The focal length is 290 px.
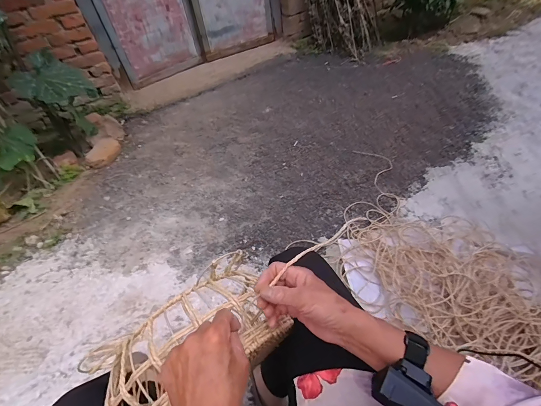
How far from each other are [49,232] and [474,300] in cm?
169.2

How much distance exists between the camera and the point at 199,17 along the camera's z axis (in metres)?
2.254

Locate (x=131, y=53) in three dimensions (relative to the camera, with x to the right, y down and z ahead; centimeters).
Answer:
(-99.9, -107.4, 205.8)

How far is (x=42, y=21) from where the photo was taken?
161.3 cm

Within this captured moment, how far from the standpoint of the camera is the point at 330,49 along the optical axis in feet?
8.013

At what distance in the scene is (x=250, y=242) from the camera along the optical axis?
1122mm

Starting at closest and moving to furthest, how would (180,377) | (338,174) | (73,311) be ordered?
(180,377) → (73,311) → (338,174)

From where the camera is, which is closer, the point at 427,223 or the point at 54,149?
the point at 427,223

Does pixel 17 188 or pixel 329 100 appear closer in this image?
pixel 17 188

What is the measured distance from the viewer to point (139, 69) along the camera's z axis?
2139 millimetres

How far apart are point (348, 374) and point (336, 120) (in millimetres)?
1568

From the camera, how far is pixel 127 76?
211.7 cm

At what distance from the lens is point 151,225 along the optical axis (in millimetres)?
1264

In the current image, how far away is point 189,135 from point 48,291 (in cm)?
108.7

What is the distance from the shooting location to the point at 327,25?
2.466m

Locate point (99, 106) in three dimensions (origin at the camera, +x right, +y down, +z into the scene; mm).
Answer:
(-1197, -676, 1999)

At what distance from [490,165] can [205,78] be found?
1.948 m

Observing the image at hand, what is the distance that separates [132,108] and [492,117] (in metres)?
2.353

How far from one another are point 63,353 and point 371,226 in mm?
1139

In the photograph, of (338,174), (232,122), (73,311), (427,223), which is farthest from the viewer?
(232,122)

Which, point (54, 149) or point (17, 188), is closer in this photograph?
point (17, 188)

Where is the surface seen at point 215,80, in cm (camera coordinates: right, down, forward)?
(-43.2, -95.8, 223.3)

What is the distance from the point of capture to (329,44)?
2.522 meters
